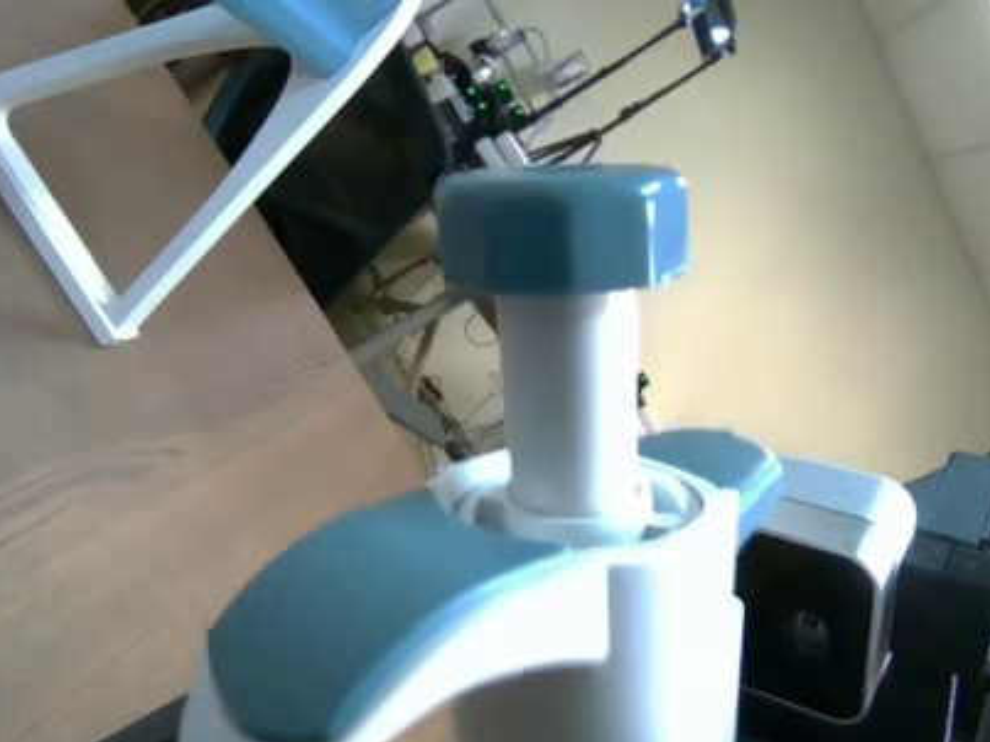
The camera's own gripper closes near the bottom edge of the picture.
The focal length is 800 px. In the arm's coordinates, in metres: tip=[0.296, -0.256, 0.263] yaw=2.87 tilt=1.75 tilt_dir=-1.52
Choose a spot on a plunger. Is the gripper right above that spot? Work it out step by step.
Plunger: at (558, 229)
Going straight down, the gripper lands: left of the picture
Gap right in the picture: about -0.049 m, after correcting for the viewing angle (in raw pixels, the point is right of the landing spot)
Gap up in the picture: about -0.029 m
Picture right, in the arm's axes = (cos(yaw), sin(yaw)) = (cos(2.87), sin(2.87)) = (-0.963, 0.268)
Picture up, in the arm's axes = (-sin(yaw), cos(yaw)) = (-0.268, -0.963)
Move = gap right * picture right + gap up * picture up = -0.049 * (-0.963, 0.268) + (-0.029) * (-0.268, -0.963) = (0.055, 0.015) m
Goal = tip + move = (0.296, -0.256) + (0.055, 0.015) = (0.351, -0.241) m
Length of the move = sqrt(0.055^2 + 0.015^2) = 0.057 m
Lined up (within 0.02 m)? 0.057 >= 0.02, so no
